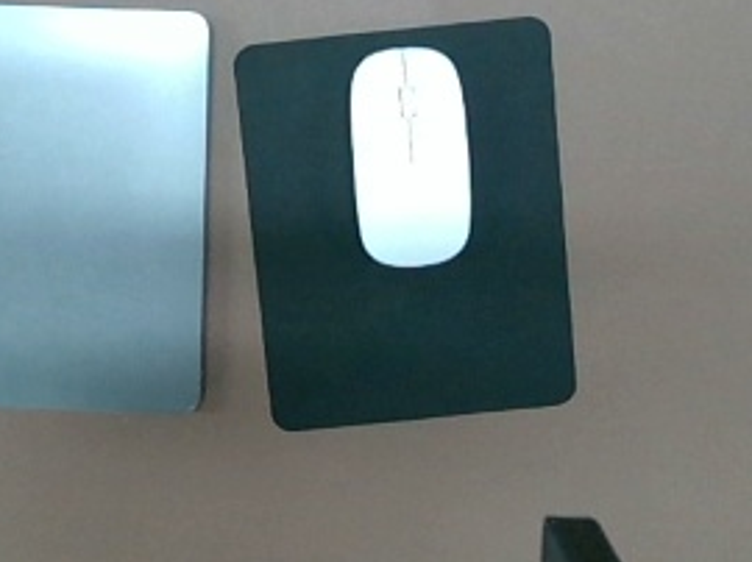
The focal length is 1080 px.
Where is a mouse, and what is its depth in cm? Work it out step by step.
Location: (410, 129)
Edges: (410, 48), (410, 268)
Apparent size = 268 - 48 = 220 px
Actual size ~ 11.5 cm
Depth = focal length * actual size / apparent size = 1080 * 11.5 / 220 = 56.5 cm
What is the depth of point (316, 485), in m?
0.58
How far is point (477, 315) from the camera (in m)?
0.57
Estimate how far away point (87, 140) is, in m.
0.55
